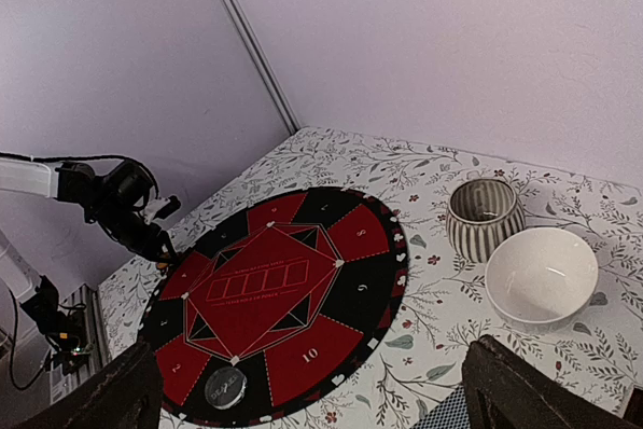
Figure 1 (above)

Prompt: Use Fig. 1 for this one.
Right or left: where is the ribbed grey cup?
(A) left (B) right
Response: (B) right

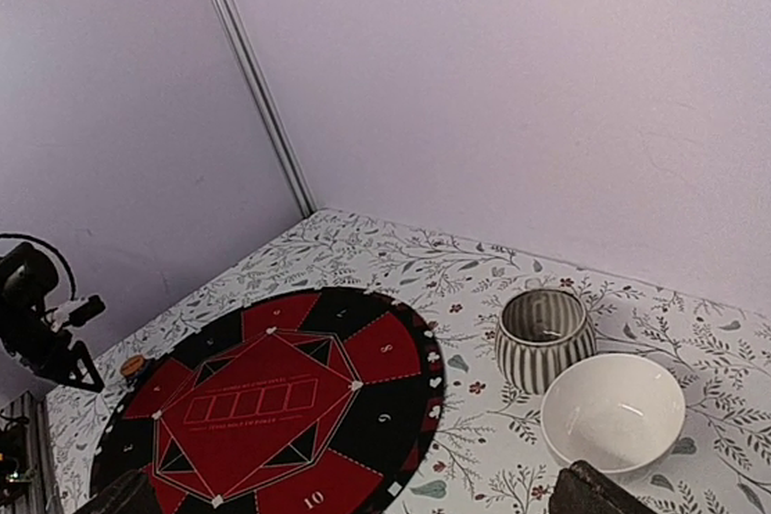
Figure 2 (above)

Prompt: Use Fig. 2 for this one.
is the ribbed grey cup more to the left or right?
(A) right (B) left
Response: (A) right

